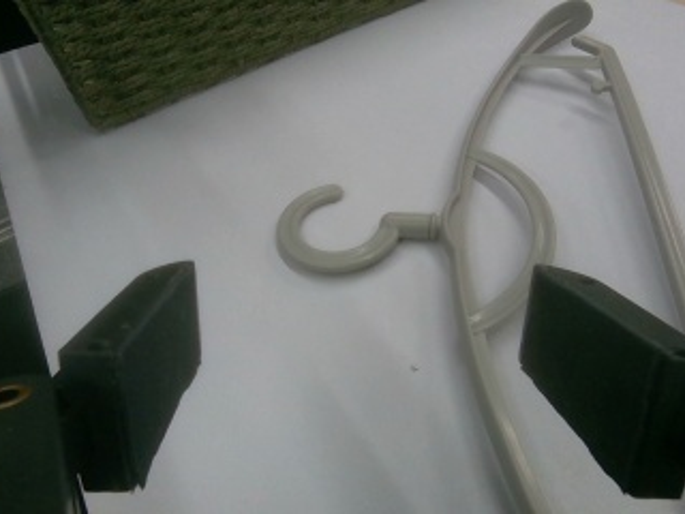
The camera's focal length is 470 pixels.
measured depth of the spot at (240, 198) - 267 millimeters
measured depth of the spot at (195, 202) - 268 millimeters
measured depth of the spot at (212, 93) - 339 millimeters
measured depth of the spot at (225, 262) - 238 millimeters
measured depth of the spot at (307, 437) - 180 millimeters
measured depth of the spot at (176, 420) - 187 millimeters
